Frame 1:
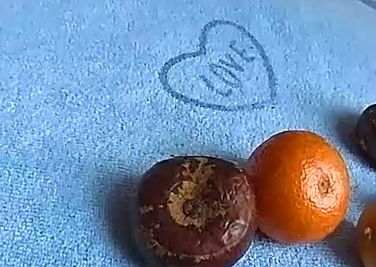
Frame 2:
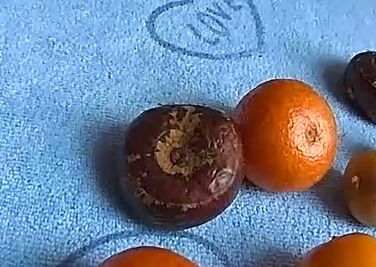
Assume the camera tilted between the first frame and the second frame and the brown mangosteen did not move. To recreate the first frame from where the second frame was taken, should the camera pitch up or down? Up
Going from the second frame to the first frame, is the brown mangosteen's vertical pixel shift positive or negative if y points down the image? Positive
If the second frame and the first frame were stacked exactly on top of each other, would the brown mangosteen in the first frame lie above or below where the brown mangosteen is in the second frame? Below
